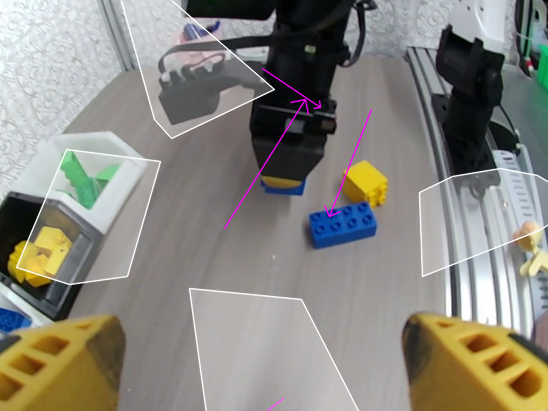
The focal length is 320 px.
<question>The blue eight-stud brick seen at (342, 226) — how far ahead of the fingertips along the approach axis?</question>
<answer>Approximately 18.5 cm.</answer>
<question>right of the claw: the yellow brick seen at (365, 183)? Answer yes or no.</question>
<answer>yes</answer>
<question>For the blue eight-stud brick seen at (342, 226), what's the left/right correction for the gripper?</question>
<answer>From here, 8.0 cm right.</answer>
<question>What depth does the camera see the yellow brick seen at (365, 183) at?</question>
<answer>It's roughly 31.2 cm from the lens.</answer>
